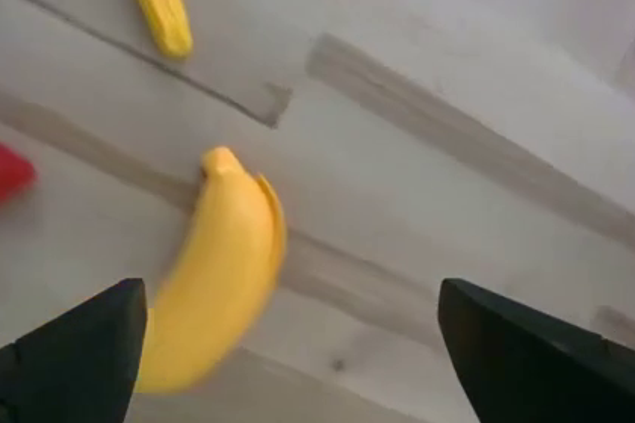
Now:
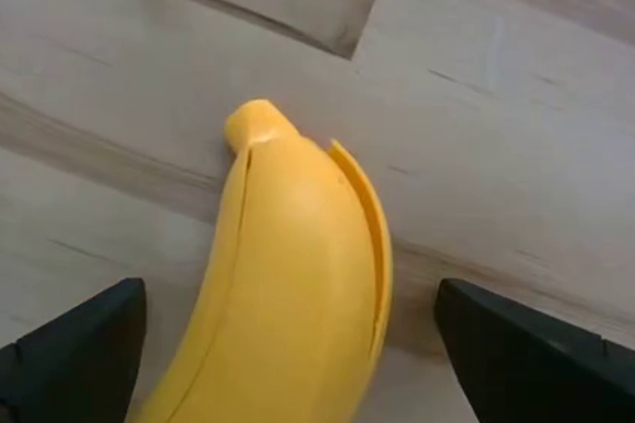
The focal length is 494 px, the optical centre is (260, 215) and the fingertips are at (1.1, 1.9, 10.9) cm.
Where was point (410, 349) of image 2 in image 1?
[295, 289]
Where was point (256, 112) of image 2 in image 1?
[221, 154]
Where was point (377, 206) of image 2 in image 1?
[282, 211]
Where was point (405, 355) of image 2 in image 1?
[292, 293]
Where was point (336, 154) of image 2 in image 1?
[261, 182]
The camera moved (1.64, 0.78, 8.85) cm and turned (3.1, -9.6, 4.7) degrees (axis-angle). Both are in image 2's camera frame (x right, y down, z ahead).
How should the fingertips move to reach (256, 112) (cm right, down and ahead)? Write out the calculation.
Same point in image 1: (221, 154)
Lens distortion: small
Corrected for the turn = (221, 154) rotated by (-3.1, 9.6, -4.7) degrees = (300, 181)
Shift in y = 181 - 112 = 69 px
Pixels from centre = 181 - 215 = -34 px
Depth = (focal length * move down - pixels from centre * move ahead) / shift = (494 * 0.78 - (-34) * 8.85) / 69 = (385.32 - (-300.9)) / 69 = 686.22 / 69 = 9.9 cm
Right of the camera = (x - centre x) * depth / focal length = (256 - 260) * 9.9 / 494 = -0.1 cm
Down from the camera = (y - centre y) * depth / focal length = (112 - 215) * 9.9 / 494 = -2.1 cm
Offset = (right, down, depth) - fingertips = (-0.1, -2.1, 9.9) - (1.1, 1.9, 10.9) = (-1.2, -4.0, -1.0) cm
Is that point where the fingertips would close? no
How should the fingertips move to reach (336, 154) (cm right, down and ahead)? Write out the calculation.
Same point in image 1: (261, 182)
Lens distortion: small
Corrected for the turn = (261, 182) rotated by (-3.1, 9.6, -4.7) degrees = (343, 205)
Shift in y = 205 - 154 = 51 px
Pixels from centre = 205 - 215 = -10 px
Depth = (focal length * move down - pixels from centre * move ahead) / shift = (494 * 0.78 - (-10) * 8.85) / 51 = (385.32 - (-88.5)) / 51 = 473.82 / 51 = 9.3 cm
Right of the camera = (x - centre x) * depth / focal length = (336 - 260) * 9.3 / 494 = 1.4 cm
Down from the camera = (y - centre y) * depth / focal length = (154 - 215) * 9.3 / 494 = -1.1 cm
Offset = (right, down, depth) - fingertips = (1.4, -1.1, 9.3) - (1.1, 1.9, 10.9) = (0.3, -3.0, -1.6) cm
Is that point where the fingertips would close? no
